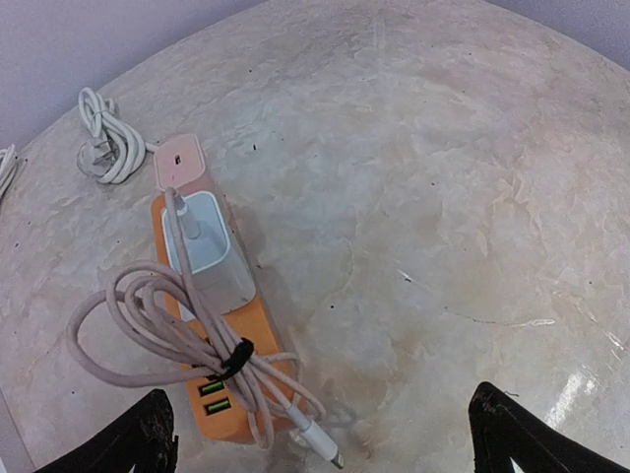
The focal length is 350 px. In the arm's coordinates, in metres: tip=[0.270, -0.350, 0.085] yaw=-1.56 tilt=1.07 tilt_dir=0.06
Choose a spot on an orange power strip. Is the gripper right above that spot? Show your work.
Orange power strip: pixel (220, 416)
Going straight down, the gripper lands at: (335, 425)
Gap right in the image: about -0.049 m
Gap up in the image: about 0.002 m
Image right, in the arm's axes = (cos(yaw), sin(yaw)) = (cos(-1.56), sin(-1.56)) = (0.011, -1.000)
Image up, in the arm's axes = (-sin(yaw), cos(yaw)) = (1.000, 0.011)
Move = gap right * image right + gap up * image up = -0.049 * (0.011, -1.000) + 0.002 * (1.000, 0.011) = (0.001, 0.049) m
Goal = tip + move = (0.270, -0.350) + (0.001, 0.049) = (0.271, -0.301) m
Distance to move = sqrt(0.001^2 + 0.049^2) = 0.049 m
Lined up (within 0.02 m)? 0.049 >= 0.02, so no
